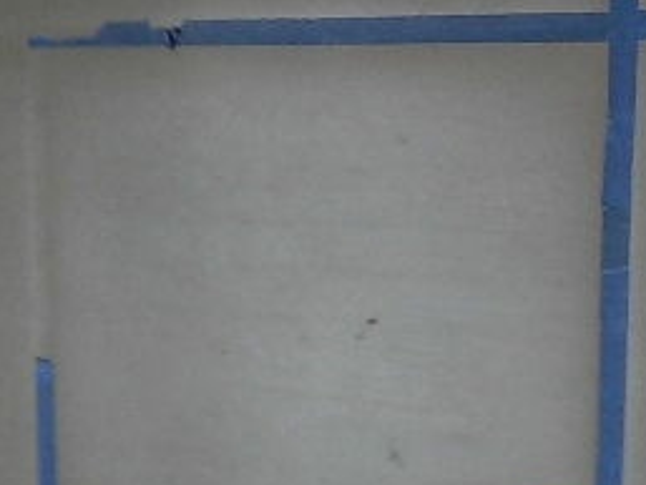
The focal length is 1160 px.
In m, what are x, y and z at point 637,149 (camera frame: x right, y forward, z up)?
(0.106, 0.385, 0.032)

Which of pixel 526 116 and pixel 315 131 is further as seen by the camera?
pixel 315 131

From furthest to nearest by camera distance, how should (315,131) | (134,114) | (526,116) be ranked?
(134,114)
(315,131)
(526,116)

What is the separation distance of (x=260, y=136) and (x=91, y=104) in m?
0.079

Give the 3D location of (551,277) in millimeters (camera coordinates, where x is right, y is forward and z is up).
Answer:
(81, 405, -13)

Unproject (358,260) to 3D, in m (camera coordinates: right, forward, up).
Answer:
(0.013, 0.440, -0.007)

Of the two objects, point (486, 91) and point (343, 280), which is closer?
point (486, 91)

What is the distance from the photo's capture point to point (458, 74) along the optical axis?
41.1 centimetres

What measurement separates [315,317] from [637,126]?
0.477ft

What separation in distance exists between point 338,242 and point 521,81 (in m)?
0.095

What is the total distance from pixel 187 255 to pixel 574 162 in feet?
0.539

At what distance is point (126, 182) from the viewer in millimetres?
484

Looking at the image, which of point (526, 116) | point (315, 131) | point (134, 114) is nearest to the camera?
point (526, 116)

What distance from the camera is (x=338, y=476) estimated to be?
458mm

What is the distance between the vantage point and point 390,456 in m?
0.446

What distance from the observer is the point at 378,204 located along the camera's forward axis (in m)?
0.433

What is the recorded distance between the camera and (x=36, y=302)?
51.3 cm

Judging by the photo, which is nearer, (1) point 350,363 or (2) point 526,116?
(2) point 526,116

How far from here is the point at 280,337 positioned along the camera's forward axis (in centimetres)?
46.1

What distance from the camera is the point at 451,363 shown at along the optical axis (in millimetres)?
428

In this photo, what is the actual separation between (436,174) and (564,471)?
0.383 feet

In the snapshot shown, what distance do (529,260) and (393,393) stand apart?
0.076m

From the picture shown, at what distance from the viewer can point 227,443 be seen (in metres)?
0.479
